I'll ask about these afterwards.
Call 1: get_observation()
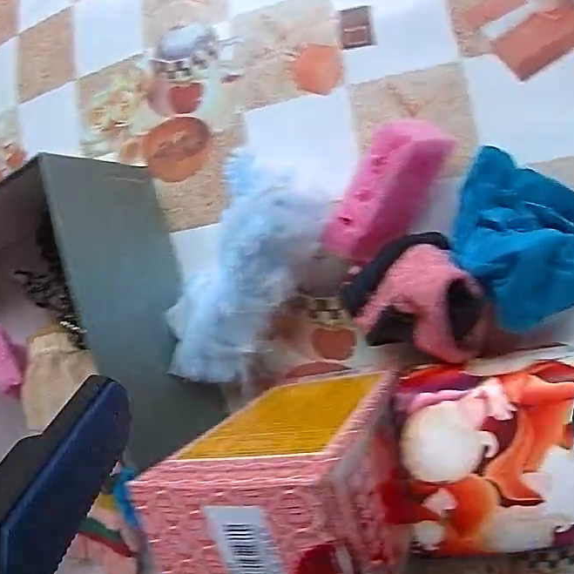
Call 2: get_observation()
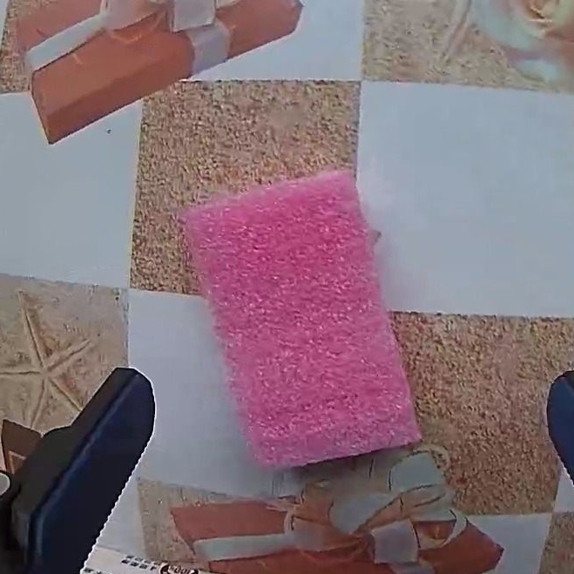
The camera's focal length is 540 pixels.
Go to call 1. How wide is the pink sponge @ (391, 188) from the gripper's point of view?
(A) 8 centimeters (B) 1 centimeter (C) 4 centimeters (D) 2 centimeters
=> (C) 4 centimeters
